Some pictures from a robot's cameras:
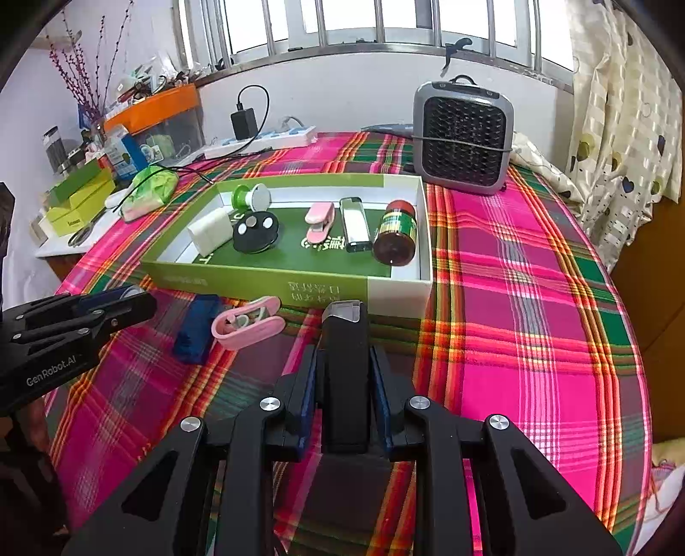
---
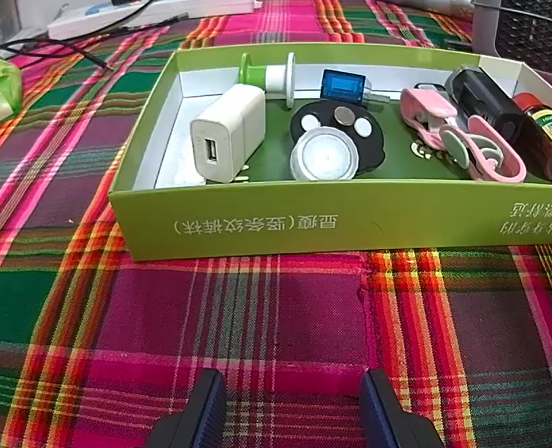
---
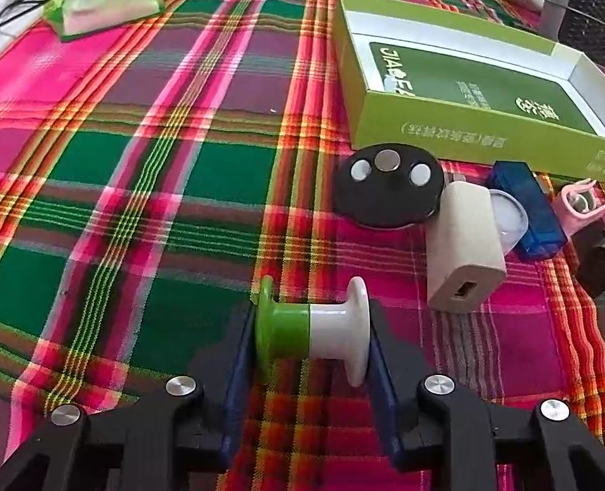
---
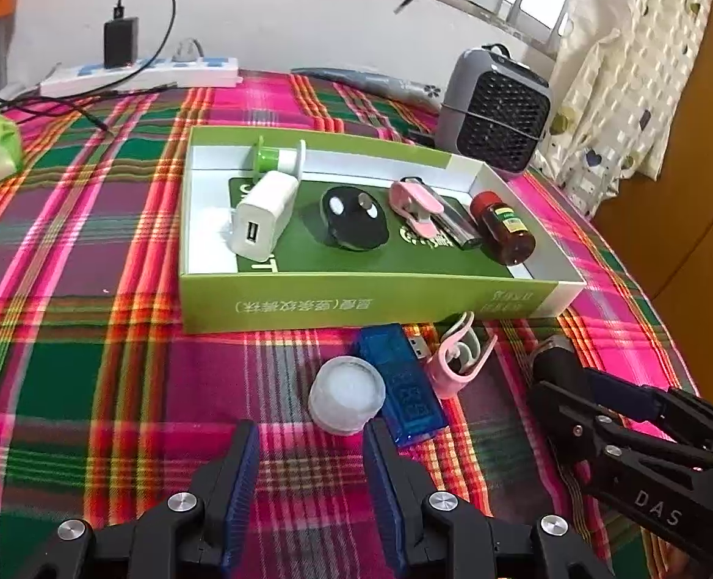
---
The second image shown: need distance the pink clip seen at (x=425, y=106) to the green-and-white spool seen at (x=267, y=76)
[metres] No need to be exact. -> In the real scene, the pink clip seen at (x=425, y=106) and the green-and-white spool seen at (x=267, y=76) are separated by 0.09 meters, point to point.
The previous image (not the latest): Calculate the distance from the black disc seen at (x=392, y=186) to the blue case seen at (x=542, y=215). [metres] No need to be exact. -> Taking depth into account, the black disc seen at (x=392, y=186) and the blue case seen at (x=542, y=215) are 0.08 meters apart.
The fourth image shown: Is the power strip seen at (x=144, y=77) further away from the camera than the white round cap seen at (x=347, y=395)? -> yes
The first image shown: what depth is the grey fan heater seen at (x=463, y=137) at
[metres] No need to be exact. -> From the look of it, the grey fan heater seen at (x=463, y=137) is 0.23 meters from the camera.
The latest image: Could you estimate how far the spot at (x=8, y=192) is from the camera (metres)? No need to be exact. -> The distance from the camera to the spot at (x=8, y=192) is 0.18 meters.
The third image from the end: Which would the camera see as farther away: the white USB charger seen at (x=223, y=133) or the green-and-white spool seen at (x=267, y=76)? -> Looking at the white USB charger seen at (x=223, y=133) and the green-and-white spool seen at (x=267, y=76), the one further back is the green-and-white spool.
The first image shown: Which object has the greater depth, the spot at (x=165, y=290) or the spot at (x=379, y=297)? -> Of the spot at (x=165, y=290) and the spot at (x=379, y=297), the one with the larger depth is the spot at (x=165, y=290).
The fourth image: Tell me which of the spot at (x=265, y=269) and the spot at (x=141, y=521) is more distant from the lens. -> Given the spot at (x=265, y=269) and the spot at (x=141, y=521), the farther one from the lens is the spot at (x=265, y=269).
